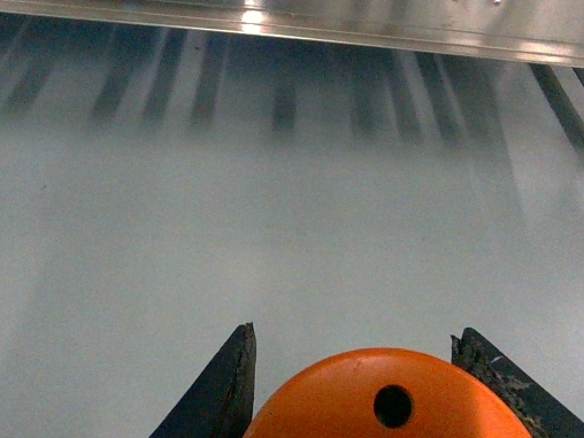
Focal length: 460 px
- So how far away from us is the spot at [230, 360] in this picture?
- 81 millimetres.
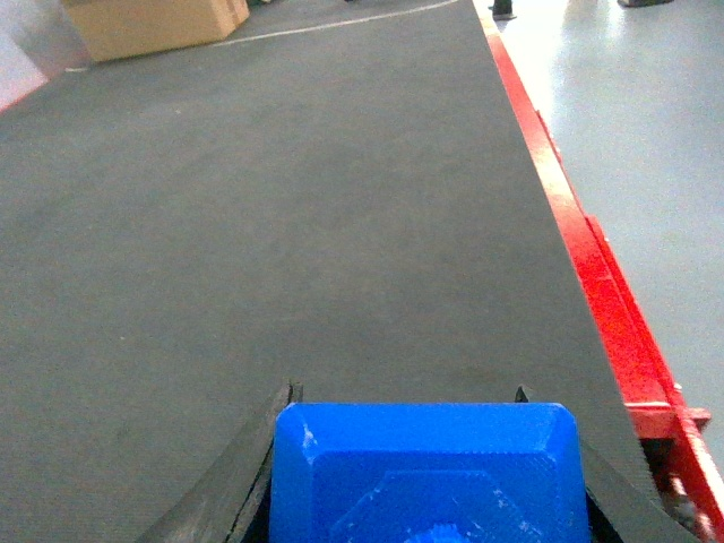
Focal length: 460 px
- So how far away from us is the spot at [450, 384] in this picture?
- 351 millimetres.
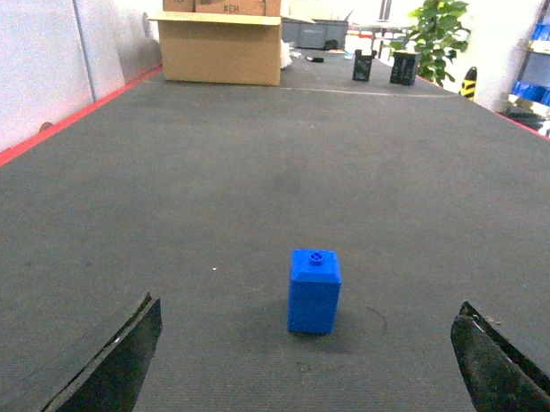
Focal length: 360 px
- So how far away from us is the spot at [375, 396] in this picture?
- 290 millimetres.
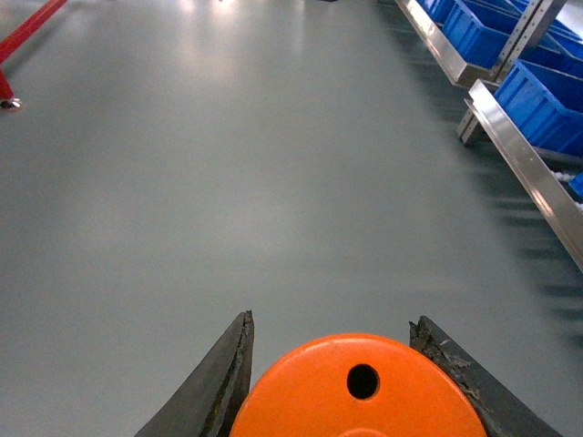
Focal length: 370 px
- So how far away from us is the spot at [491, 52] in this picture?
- 1707 millimetres.
